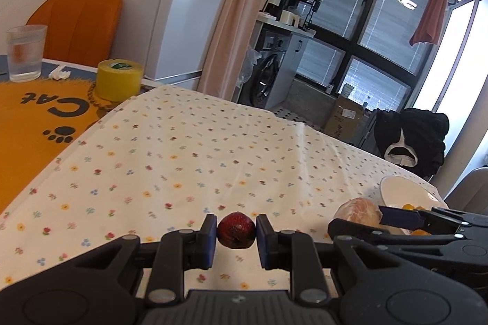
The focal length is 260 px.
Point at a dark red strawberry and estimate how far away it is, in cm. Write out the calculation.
Position in the image: (236, 234)
Edges: (236, 212), (236, 249)
Size in pixels = 249 - 212 = 37 px
Physical size ≈ 2.0 cm
Distance from the camera = focal length × physical size / size in pixels = 260 × 2.0 / 37 = 14.1 cm
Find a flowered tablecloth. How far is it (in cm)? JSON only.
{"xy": [188, 153], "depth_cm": 31.1}
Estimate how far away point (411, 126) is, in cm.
105.6
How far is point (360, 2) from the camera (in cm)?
215.6
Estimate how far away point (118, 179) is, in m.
0.23
